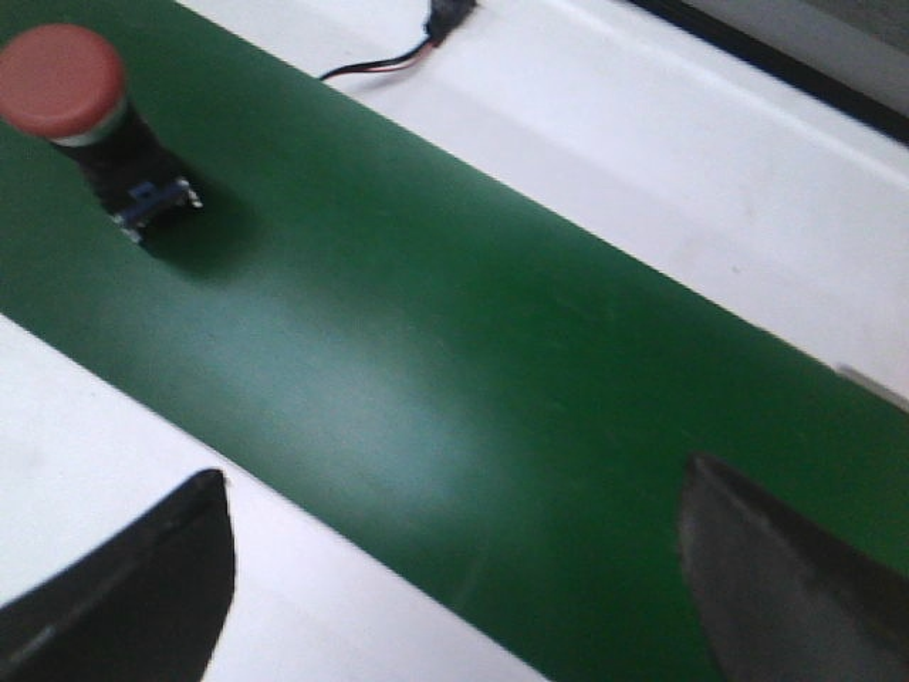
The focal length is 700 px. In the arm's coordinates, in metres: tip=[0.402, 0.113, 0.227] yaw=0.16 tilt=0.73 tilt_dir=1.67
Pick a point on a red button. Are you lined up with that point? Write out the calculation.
Red button: pixel (61, 71)
Where the gripper would land, going straight down: (446, 557)
Offset right in the image ≈ -0.108 m
Offset up in the image ≈ 0.124 m
Image right, in the arm's axes = (cos(yaw), sin(yaw)) = (cos(0.16), sin(0.16)) = (0.987, 0.159)
Image up, in the arm's axes = (-sin(yaw), cos(yaw)) = (-0.159, 0.987)
Move = offset right × image right + offset up × image up = -0.108 × (0.987, 0.159) + 0.124 × (-0.159, 0.987) = (-0.126, 0.105) m
Target = tip + move = (0.402, 0.113) + (-0.126, 0.105) = (0.276, 0.218) m
Length of the move = √((-0.126)² + 0.105²) = 0.164 m
Lined up (within 0.02 m)? 0.164 ≥ 0.02, so no
